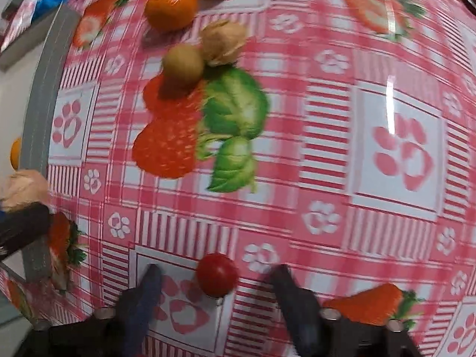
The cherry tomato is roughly 24 mm across.
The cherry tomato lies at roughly 119 mm from the camera.
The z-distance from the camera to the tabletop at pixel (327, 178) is 114 mm.
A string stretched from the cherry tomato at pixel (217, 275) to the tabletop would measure 79 mm.
